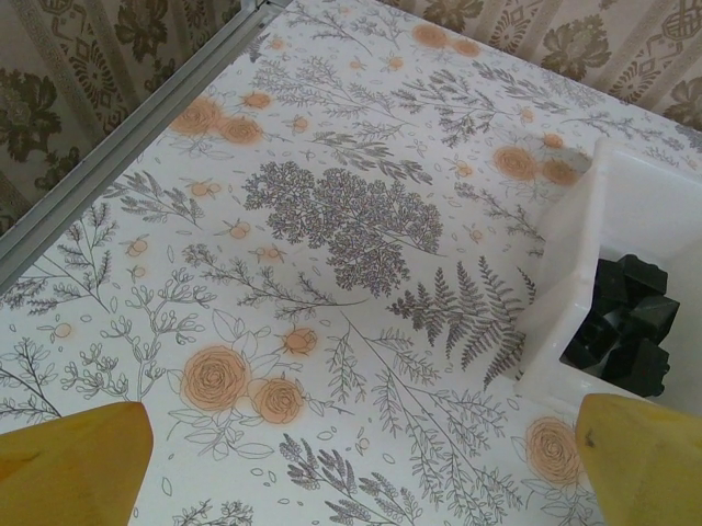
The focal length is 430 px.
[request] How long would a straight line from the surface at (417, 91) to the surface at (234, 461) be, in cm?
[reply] About 35.1 cm.
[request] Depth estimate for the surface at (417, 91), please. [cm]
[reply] It's roughly 41.1 cm from the lens.
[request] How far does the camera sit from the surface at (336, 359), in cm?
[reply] About 27.5 cm.
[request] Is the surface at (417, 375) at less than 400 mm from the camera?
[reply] yep
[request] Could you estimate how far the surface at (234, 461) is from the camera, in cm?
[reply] Around 23.9 cm.
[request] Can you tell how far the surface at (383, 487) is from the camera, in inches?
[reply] That's 9.6 in.
